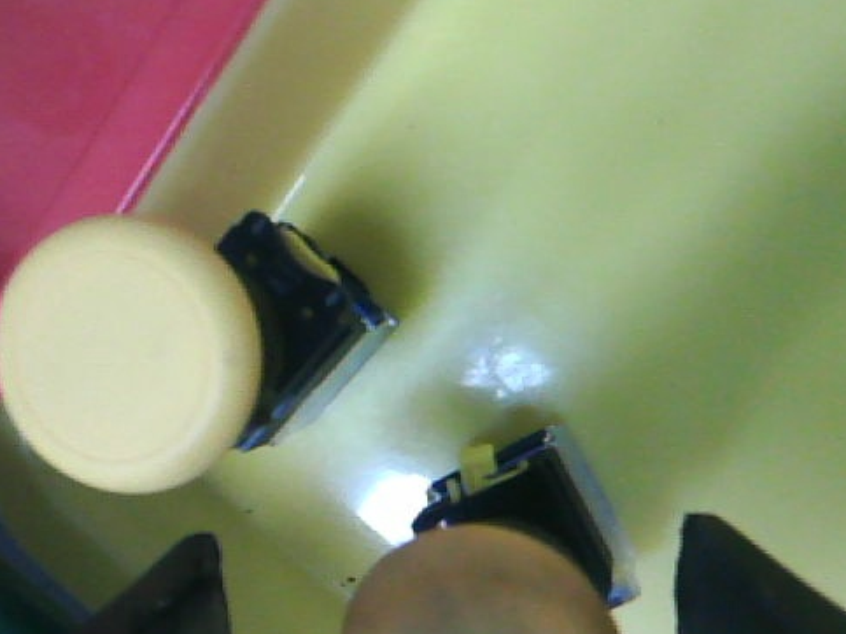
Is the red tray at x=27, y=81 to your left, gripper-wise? yes
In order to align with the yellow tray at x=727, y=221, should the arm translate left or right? right
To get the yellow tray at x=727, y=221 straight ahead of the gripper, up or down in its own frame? up
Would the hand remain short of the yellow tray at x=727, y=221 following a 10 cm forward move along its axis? no
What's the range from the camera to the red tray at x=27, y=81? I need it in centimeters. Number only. 20.1
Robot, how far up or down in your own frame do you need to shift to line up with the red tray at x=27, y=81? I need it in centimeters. 6.0 up
